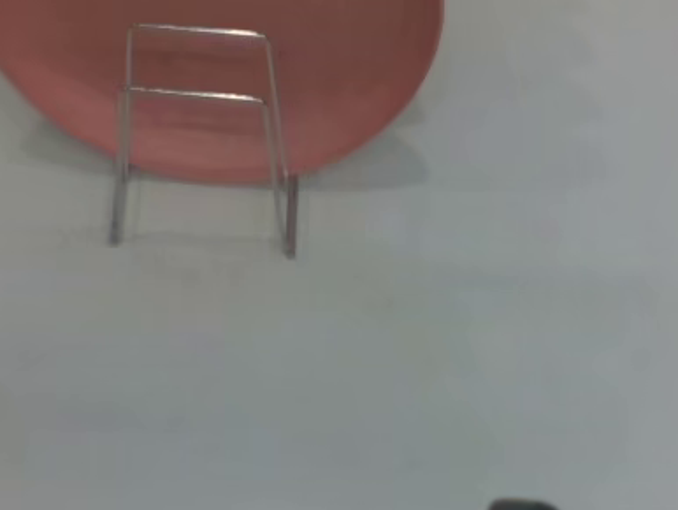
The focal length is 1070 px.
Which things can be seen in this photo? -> A reddish plate, a metal wire rack, and a small dark object at the bottom edge
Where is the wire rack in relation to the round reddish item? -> The wire rack is at the lower edge of the reddish plate, partly overlapping it in the view.
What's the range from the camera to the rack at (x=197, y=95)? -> 515 millimetres
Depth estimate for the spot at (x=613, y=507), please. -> 455 millimetres
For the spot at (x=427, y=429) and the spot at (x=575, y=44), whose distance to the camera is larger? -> The spot at (x=575, y=44)
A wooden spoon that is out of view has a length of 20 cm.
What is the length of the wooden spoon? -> 20 cm
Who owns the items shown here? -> The photo can't tell us who owns them.
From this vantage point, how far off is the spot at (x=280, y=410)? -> 467 millimetres
